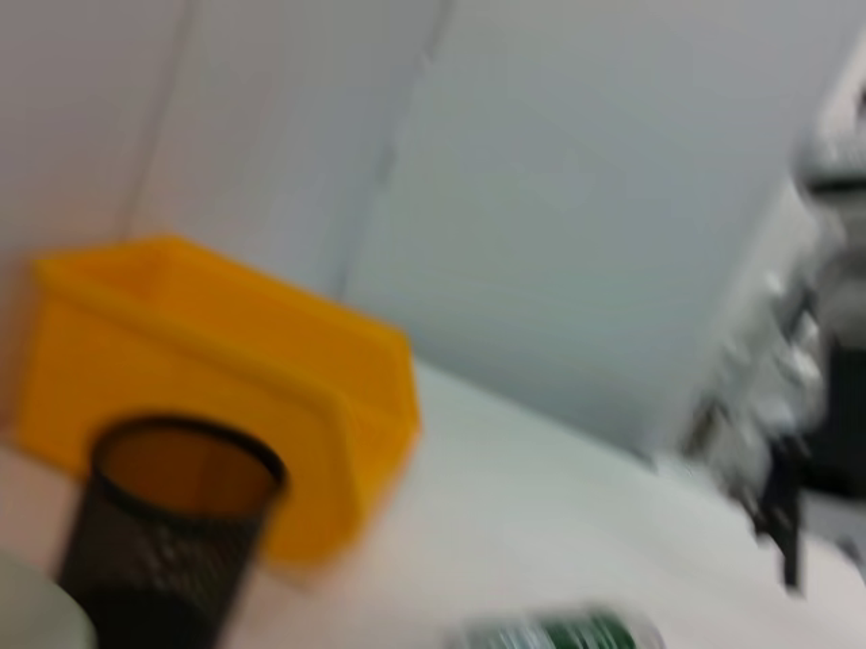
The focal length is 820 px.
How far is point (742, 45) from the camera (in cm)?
79.1
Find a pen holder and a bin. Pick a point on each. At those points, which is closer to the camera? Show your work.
Pen holder: pixel (169, 542), depth ≈ 30.6 cm
Bin: pixel (230, 394), depth ≈ 42.8 cm
Comparison: 30.6 < 42.8
Answer: pen holder
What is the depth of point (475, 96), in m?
0.832
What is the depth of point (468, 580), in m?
0.516
